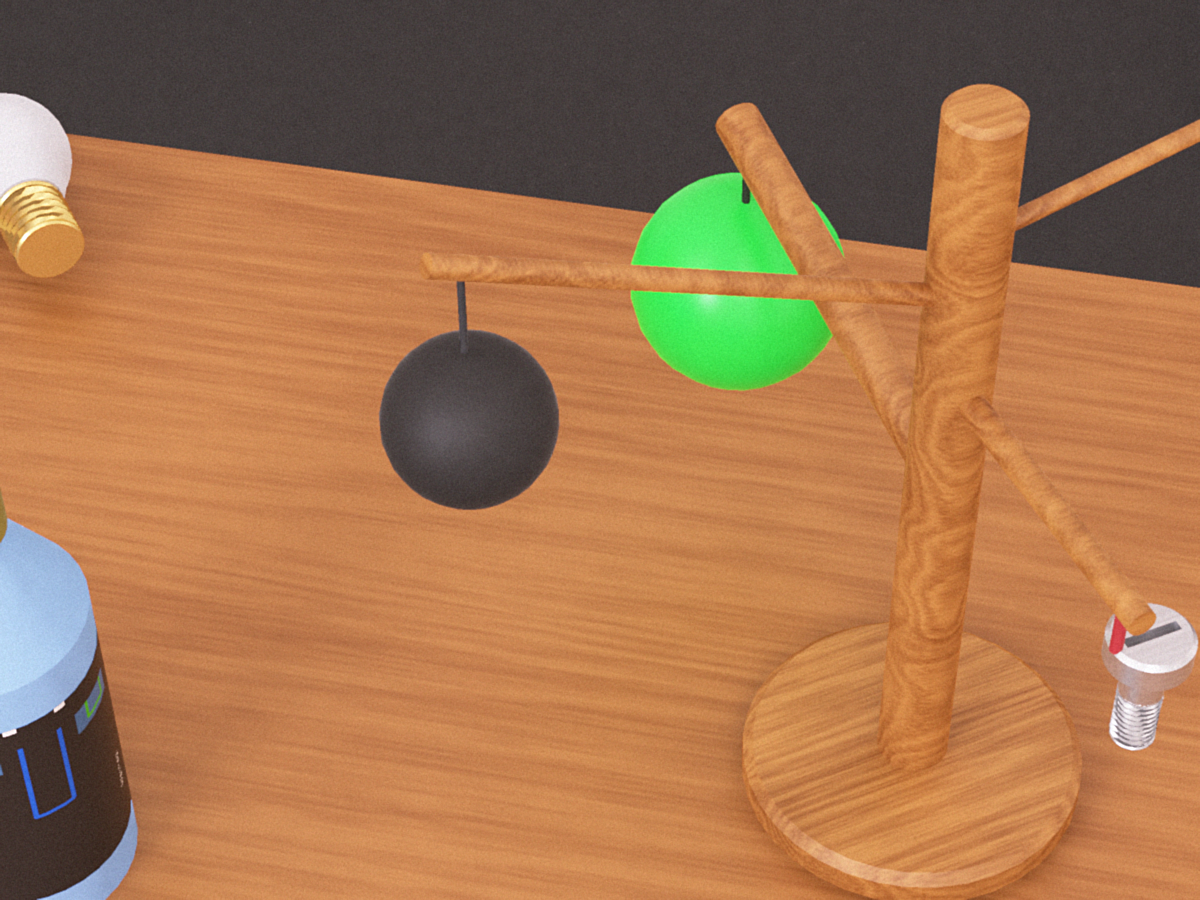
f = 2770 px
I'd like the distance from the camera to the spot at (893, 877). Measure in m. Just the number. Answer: 0.800
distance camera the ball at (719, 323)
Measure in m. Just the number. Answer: 0.824
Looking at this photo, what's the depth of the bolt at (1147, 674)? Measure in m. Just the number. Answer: 0.679
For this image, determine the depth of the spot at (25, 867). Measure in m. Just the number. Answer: 0.782
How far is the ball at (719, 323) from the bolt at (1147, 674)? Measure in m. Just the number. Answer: 0.198
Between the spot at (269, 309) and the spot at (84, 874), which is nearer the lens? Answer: spot at (84, 874)
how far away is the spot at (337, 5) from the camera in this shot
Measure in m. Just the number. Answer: 2.256
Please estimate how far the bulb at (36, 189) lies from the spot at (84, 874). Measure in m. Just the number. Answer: 0.291
